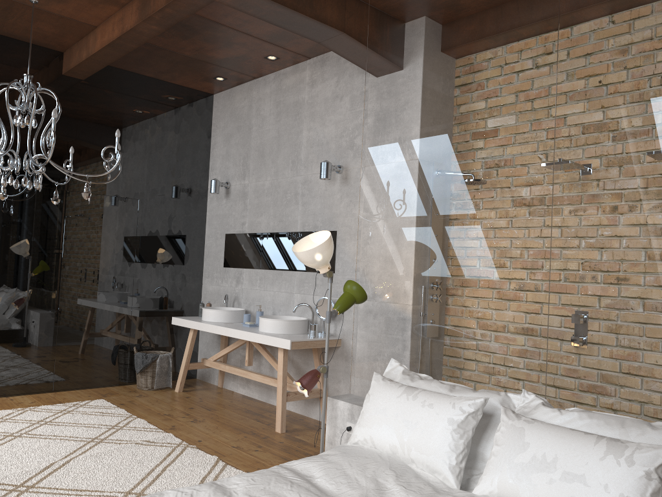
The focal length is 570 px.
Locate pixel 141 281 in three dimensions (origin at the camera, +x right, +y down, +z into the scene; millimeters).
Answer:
(-2062, 363, 6253)

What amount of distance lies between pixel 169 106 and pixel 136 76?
463 mm

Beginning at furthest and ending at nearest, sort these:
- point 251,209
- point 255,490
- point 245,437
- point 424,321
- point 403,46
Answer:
point 251,209 > point 245,437 > point 403,46 > point 424,321 > point 255,490

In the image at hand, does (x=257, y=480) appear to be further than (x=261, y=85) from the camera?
No

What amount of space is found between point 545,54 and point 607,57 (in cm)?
33

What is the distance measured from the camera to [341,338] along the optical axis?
16.2 ft

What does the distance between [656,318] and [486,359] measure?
0.91 metres

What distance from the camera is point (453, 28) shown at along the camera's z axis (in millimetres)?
3500

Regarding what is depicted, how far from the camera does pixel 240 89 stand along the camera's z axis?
21.0 feet

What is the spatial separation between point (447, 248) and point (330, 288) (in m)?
0.78

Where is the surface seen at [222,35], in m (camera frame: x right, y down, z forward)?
(-0.96, -1.88, 5.07)

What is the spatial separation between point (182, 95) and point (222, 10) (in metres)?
2.16

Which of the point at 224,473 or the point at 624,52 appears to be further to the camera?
the point at 224,473

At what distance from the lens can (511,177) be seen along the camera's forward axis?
3.14 meters

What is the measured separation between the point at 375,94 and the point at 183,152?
3.30 metres

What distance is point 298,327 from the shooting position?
16.4ft

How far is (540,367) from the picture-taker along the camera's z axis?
2951 mm

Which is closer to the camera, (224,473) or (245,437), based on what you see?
(224,473)

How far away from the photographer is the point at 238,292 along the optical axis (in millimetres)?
6173

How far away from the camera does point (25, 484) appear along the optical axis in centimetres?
331

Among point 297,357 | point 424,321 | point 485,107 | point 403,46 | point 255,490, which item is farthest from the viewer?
point 297,357

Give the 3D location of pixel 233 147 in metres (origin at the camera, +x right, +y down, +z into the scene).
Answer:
(-1.09, -1.14, 6.44)

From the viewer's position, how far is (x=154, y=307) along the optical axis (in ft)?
20.9
